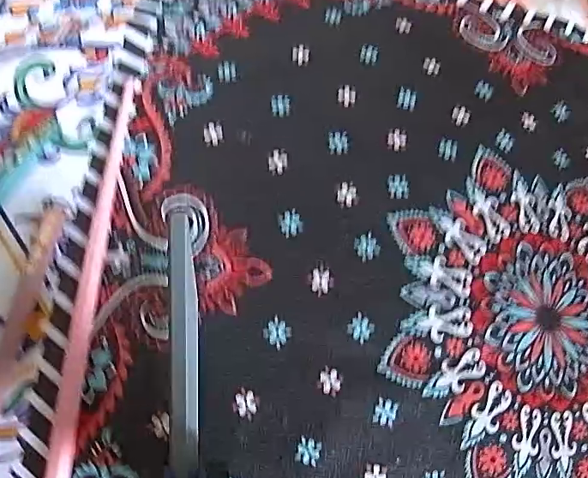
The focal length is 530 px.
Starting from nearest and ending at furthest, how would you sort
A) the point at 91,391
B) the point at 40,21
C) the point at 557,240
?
the point at 91,391
the point at 557,240
the point at 40,21

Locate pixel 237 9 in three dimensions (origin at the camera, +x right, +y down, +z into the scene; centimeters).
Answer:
(-1.7, -8.8, 18.8)

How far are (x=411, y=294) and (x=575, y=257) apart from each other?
0.062 metres

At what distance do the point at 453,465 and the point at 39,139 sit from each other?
0.530 ft

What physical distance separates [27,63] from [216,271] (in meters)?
0.113

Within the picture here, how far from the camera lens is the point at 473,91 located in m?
0.179

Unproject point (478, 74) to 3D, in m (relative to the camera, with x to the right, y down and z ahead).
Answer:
(0.070, -0.062, 0.183)

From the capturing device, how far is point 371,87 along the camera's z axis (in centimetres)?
17.5

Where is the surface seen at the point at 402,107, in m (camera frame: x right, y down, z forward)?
(0.037, -0.045, 0.173)

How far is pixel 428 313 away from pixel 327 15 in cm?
11.6

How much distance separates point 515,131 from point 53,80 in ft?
0.533

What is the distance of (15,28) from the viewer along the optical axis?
18.4 cm

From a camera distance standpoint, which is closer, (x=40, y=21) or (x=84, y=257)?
(x=84, y=257)

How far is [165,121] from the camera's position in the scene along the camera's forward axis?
0.165 metres

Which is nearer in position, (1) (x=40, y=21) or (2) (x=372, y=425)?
(2) (x=372, y=425)

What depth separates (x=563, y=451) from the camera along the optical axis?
0.131m

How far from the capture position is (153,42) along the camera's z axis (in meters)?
0.180

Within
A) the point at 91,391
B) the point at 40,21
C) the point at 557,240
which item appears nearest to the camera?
the point at 91,391

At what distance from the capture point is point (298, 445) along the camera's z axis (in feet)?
0.417

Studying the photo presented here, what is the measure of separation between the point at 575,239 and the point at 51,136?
17.5 centimetres

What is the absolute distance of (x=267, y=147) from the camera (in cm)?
16.2

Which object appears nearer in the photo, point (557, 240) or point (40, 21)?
point (557, 240)

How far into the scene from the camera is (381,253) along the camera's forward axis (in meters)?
0.150
